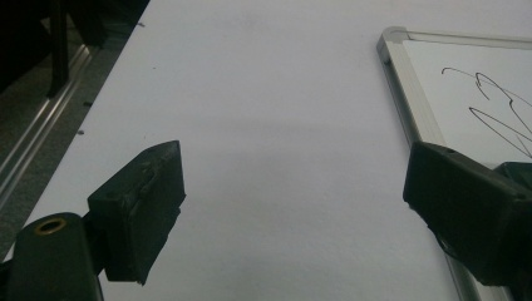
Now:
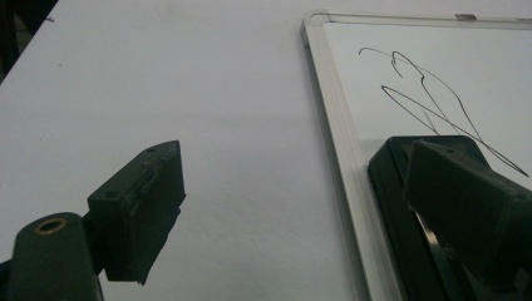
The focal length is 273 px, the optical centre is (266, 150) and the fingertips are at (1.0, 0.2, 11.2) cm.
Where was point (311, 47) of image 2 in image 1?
[394, 62]
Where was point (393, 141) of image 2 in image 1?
[509, 166]
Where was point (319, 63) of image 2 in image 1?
[403, 79]
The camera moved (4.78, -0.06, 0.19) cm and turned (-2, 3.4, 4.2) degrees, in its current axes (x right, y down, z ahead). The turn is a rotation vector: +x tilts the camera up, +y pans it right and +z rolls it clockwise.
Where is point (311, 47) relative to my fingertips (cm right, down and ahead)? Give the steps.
Same point in image 1: (394, 62)
Lens distortion: small
Corrected for the turn = (394, 62) rotated by (2, -3.4, -4.2) degrees = (369, 45)
Shift in x = 369 − 311 = 58 px
Pixels from centre = 369 − 266 = 103 px
Depth = (focal length × move right − pixels from centre × move ahead) / shift = (273 × 4.78 − 103 × 0.19) / 58 = (1304.94 − 19.57) / 58 = 1285.37 / 58 = 22.2 cm
Right of the camera = (x − centre x) × depth / focal length = (311 − 266) × 22.2 / 273 = 3.7 cm
Down from the camera = (y − centre y) × depth / focal length = (47 − 150) × 22.2 / 273 = -8.4 cm
From the fingertips = (right, down, depth) − fingertips = (3.7, -8.4, 22.2) − (1.0, 0.2, 11.2) = (2.7, -8.6, 11.0) cm
Between the fingers? no
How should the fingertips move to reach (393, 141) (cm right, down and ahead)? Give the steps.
Same point in image 1: (509, 166)
Lens distortion: small
Corrected for the turn = (509, 166) rotated by (2, -3.4, -4.2) degrees = (481, 140)
Shift in x = 481 − 393 = 88 px
Pixels from centre = 481 − 266 = 215 px
Depth = (focal length × move right − pixels from centre × move ahead) / shift = (273 × 4.78 − 215 × 0.19) / 88 = (1304.94 − 40.85) / 88 = 1264.09 / 88 = 14.4 cm
Right of the camera = (x − centre x) × depth / focal length = (393 − 266) × 14.4 / 273 = 6.7 cm
Down from the camera = (y − centre y) × depth / focal length = (141 − 150) × 14.4 / 273 = -0.5 cm
From the fingertips = (right, down, depth) − fingertips = (6.7, -0.5, 14.4) − (1.0, 0.2, 11.2) = (5.7, -0.7, 3.2) cm
Between the fingers? no
